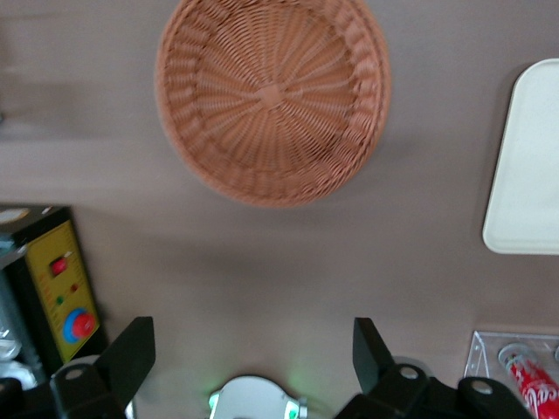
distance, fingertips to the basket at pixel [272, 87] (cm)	36.8
